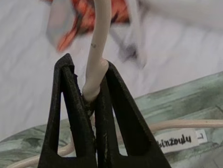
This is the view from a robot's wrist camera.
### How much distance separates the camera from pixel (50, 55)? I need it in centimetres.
Around 83.6 cm.

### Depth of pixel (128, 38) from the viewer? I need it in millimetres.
Looks like 888 mm.

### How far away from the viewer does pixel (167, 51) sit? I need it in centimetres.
Roughly 86.7 cm.

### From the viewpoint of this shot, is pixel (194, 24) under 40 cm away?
No

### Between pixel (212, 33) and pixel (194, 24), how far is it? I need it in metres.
About 0.057 m, straight-line.

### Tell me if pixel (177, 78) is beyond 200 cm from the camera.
No

